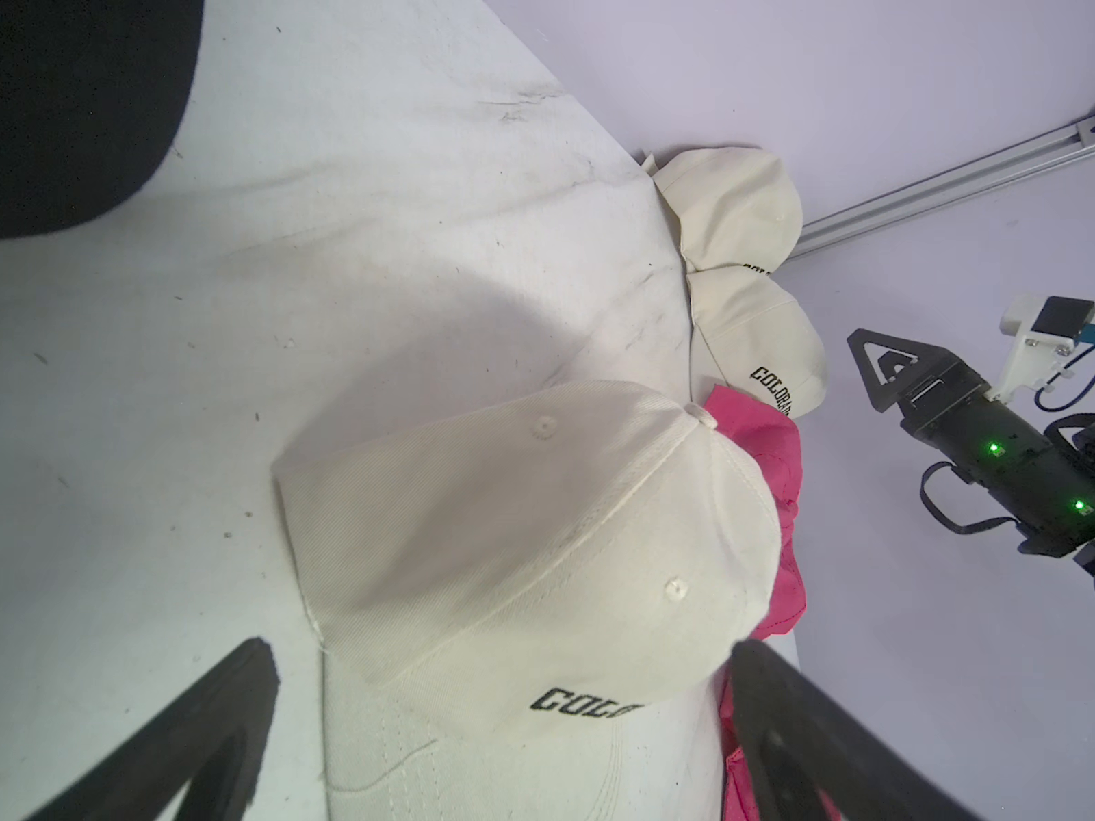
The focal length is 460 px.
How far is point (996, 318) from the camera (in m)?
0.534
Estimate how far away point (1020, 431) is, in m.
0.373
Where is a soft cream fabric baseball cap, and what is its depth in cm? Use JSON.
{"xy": [538, 549], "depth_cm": 13.2}
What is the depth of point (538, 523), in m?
0.136
